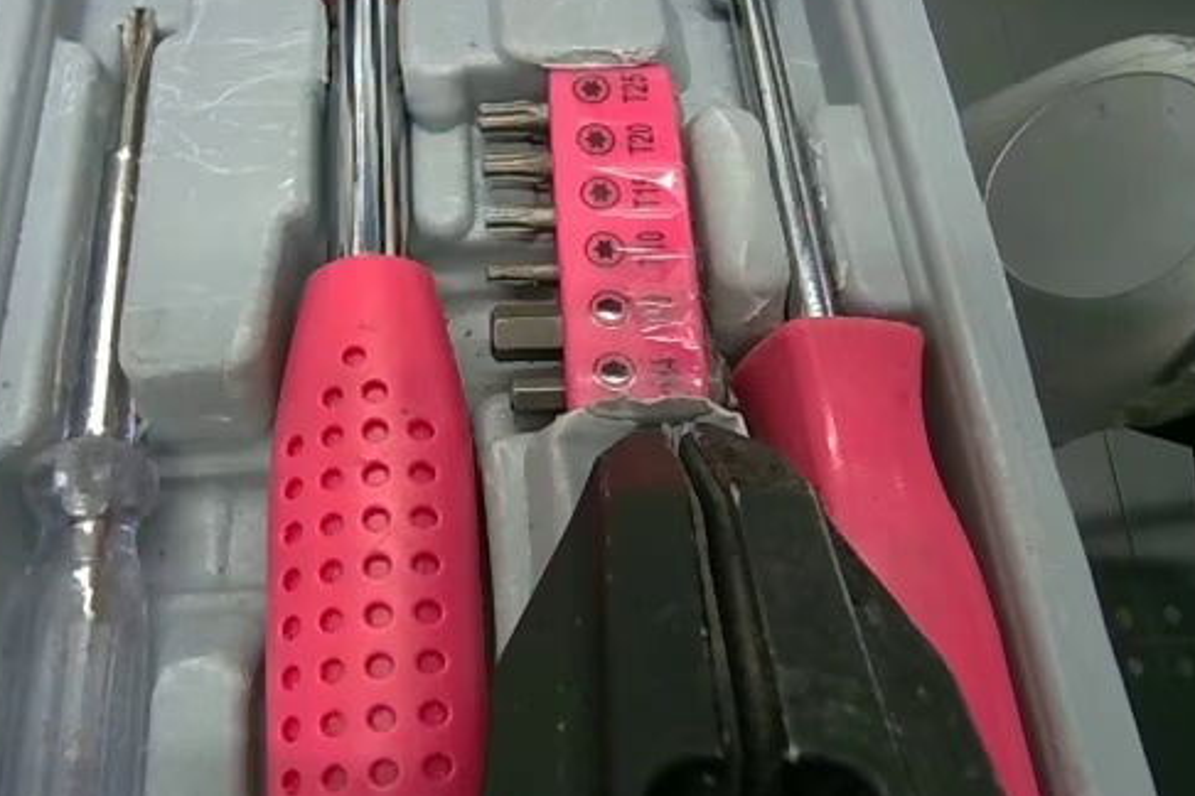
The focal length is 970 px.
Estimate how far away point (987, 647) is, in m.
0.093
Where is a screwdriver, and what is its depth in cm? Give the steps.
Location: (829, 384)
Edge pixels: (752, 426), (918, 366)
Size in the image = √((918 - 752)² + (426 - 366)²) = 177 px
Actual size ≈ 2.0 cm
Distance from the camera = focal length × actual size / size in the image = 970 × 2.0 / 177 = 11.0 cm
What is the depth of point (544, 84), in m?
0.123
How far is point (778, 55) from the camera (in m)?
0.130
